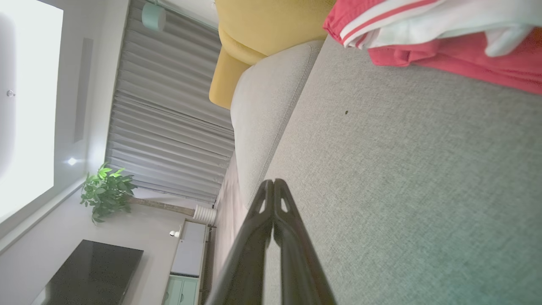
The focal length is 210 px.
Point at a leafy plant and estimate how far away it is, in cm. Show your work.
Position in the image: (105, 194)
Endpoints: (100, 222), (113, 172)
Span in the image = √((113 - 100)² + (222 - 172)²) = 52 px
Real span ≈ 72.5 cm
Depth = focal length × real span / span in the image = 210 × 72.5 / 52 = 292.8 cm
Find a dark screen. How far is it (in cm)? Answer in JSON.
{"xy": [89, 271], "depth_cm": 214.3}
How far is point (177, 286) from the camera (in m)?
2.17
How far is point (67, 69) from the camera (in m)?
2.40
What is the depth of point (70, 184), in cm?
319.9
